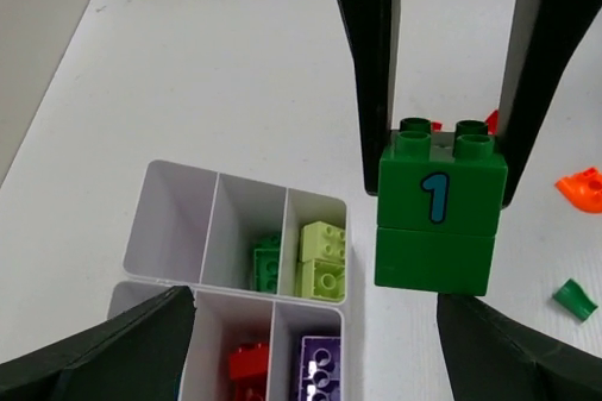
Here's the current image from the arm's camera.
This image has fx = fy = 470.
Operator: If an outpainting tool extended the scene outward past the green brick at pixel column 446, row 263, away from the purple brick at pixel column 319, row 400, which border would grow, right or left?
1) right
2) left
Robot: 1
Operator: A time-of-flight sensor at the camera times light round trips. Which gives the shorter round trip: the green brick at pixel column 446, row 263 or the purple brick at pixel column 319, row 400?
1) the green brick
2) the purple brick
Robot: 1
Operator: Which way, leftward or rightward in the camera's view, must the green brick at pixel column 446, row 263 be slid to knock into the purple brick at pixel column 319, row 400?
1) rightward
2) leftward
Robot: 2
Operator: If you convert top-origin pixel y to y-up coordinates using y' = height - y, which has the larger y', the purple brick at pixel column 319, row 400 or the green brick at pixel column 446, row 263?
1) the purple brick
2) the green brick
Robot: 2
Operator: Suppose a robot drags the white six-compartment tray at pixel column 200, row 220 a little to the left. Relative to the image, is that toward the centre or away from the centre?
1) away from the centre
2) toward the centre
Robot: 1
